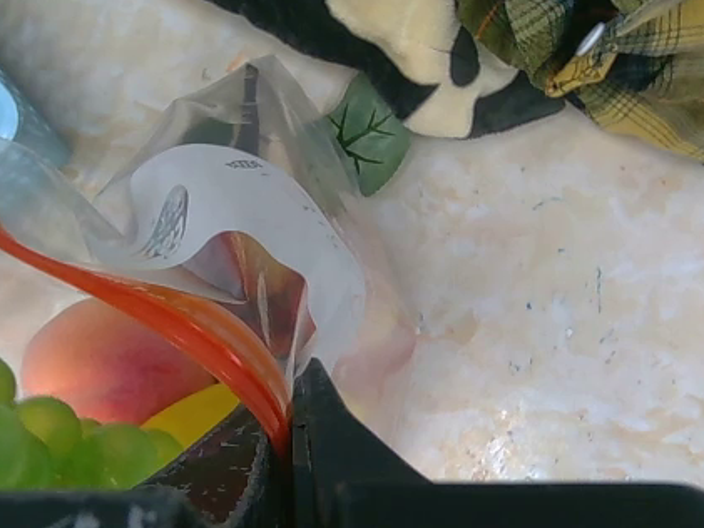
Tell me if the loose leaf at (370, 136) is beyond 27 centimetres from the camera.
Yes.
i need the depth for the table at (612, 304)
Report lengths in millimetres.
366 millimetres.
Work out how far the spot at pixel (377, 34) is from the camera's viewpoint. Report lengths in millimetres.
Roughly 307 millimetres from the viewpoint.
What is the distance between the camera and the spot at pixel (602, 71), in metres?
0.221 metres or so.
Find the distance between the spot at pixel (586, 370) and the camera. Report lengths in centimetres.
Roughly 36.3 centimetres.
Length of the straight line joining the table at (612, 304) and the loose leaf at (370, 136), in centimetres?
Roughly 16.2 centimetres in a straight line.
